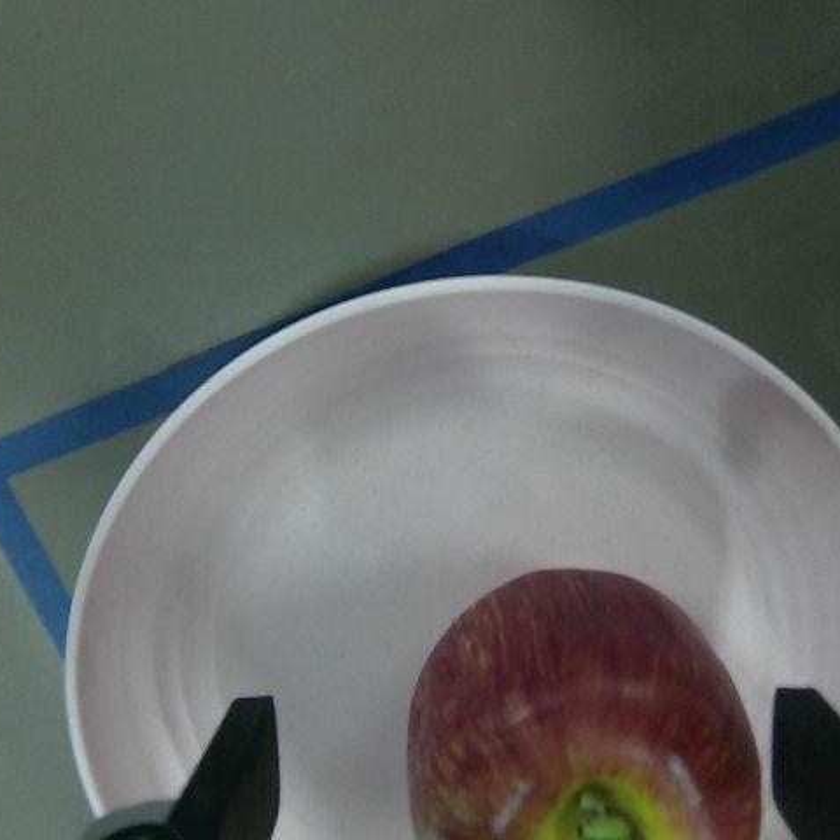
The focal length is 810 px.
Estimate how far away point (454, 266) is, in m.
0.192
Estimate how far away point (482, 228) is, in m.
0.190
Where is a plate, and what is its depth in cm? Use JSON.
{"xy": [440, 438], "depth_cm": 19.6}
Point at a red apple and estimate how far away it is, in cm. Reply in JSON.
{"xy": [576, 707], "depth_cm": 14.5}
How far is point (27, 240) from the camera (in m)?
0.189
